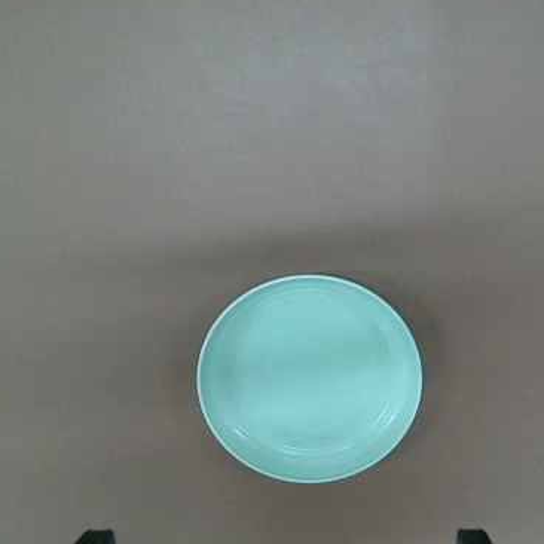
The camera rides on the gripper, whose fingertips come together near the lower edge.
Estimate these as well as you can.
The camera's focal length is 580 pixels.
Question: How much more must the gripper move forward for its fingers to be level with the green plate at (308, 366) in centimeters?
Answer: 35.9

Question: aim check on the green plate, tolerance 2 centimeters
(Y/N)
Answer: Y

